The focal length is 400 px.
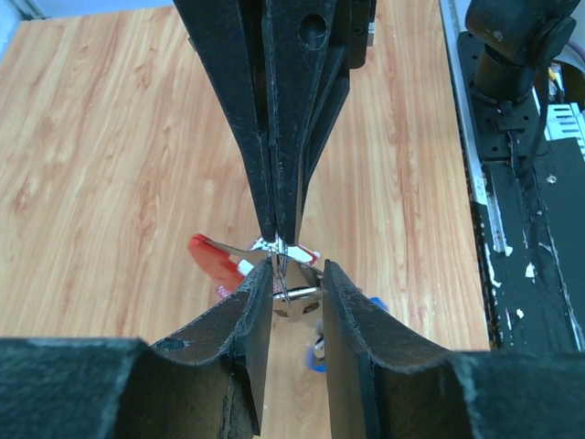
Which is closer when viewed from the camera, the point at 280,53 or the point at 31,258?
the point at 280,53

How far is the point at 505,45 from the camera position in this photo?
36.7cm

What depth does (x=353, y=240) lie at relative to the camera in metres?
0.418

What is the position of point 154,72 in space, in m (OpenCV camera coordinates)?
(-0.206, -0.218, 0.591)

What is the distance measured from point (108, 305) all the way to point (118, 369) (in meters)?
0.449

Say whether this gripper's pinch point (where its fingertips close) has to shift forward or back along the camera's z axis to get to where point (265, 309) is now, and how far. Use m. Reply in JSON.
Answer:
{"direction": "back", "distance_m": 0.037}

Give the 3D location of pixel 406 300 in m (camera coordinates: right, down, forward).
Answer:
(0.111, 0.079, 0.381)

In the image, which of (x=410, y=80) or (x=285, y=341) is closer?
(x=285, y=341)

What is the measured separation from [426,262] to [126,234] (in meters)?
0.340

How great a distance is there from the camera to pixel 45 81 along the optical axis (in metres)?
0.624

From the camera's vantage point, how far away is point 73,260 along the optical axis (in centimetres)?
46.7

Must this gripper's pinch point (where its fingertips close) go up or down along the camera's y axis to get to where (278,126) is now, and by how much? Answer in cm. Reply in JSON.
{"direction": "up", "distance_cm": 4.9}

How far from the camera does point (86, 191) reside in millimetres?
510

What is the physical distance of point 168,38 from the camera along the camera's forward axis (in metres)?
0.620

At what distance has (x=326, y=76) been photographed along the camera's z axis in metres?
0.148

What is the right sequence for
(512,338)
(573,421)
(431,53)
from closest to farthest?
1. (573,421)
2. (512,338)
3. (431,53)

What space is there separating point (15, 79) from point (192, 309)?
0.520m

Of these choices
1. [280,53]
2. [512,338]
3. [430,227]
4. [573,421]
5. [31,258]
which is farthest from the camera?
[31,258]

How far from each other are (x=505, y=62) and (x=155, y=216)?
425 mm

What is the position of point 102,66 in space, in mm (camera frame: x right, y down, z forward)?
(-294, -238, 618)

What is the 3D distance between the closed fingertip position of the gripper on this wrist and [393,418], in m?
0.098

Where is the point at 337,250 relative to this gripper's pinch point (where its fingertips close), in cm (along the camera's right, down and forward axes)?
(4.6, 1.4, 26.7)

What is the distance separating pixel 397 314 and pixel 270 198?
0.898 ft

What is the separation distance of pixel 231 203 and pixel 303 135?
34.0 cm

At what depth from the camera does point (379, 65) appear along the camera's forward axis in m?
0.522

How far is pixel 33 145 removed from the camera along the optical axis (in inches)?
22.22
